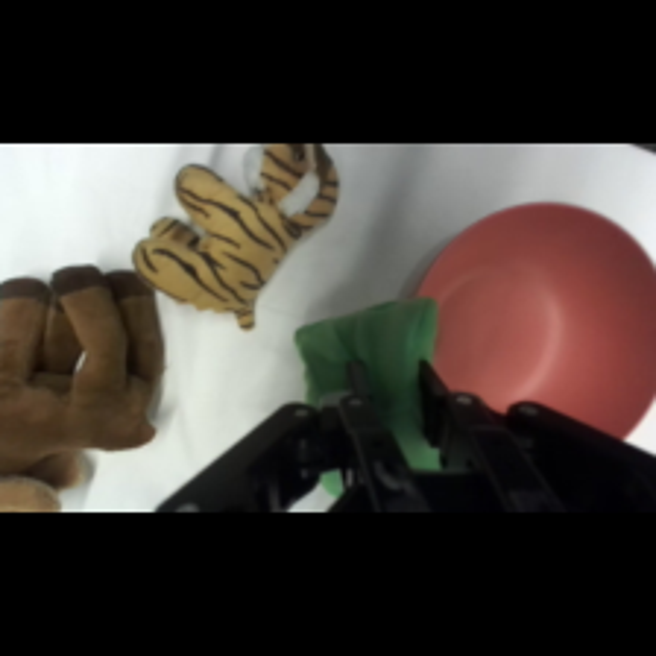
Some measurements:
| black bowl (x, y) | Not in view. |
